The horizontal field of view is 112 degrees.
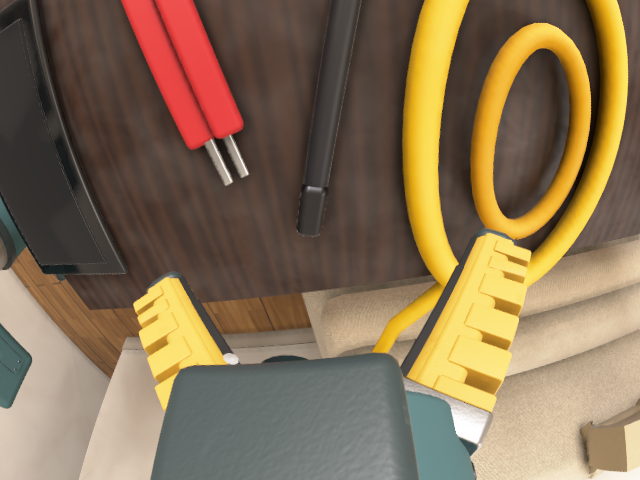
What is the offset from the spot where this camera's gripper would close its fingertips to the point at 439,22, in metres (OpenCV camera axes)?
(0.065, -0.140, 0.020)

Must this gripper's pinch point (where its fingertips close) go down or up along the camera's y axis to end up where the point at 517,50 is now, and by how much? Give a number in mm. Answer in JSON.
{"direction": "up", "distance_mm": 134}

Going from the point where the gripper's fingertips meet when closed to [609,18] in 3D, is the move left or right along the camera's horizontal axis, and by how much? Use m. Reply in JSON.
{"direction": "right", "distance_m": 0.203}

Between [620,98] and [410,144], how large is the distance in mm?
187

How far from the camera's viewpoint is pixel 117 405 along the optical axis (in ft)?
4.375

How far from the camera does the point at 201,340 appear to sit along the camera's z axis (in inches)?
3.67

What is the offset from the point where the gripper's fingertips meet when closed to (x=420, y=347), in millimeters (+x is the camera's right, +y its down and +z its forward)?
(24, 13, -48)

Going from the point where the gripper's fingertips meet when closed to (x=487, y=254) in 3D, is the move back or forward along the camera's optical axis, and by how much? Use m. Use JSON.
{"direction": "back", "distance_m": 0.029}

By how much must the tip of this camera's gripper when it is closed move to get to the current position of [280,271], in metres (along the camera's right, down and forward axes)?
(-0.039, 0.013, 0.168)

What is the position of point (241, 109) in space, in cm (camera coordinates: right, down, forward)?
(-5.3, -8.9, 20.6)

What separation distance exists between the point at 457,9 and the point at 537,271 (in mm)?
248

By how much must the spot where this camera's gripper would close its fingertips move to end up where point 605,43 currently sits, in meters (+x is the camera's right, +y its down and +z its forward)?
(0.209, -0.162, 0.015)

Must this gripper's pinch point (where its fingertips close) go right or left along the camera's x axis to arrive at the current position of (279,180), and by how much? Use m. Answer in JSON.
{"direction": "left", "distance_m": 0.033}

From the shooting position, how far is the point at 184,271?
0.975 ft

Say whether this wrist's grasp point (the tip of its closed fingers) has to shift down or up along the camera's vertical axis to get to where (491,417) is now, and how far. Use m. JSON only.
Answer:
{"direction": "down", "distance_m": 0.023}

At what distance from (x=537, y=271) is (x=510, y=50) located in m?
0.212

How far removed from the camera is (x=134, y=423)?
1.249m

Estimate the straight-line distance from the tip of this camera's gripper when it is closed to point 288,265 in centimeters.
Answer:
16.6

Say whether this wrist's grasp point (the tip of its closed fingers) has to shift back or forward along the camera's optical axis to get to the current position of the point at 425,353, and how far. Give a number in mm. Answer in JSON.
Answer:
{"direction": "back", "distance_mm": 51}

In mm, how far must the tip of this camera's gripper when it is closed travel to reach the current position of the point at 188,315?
55
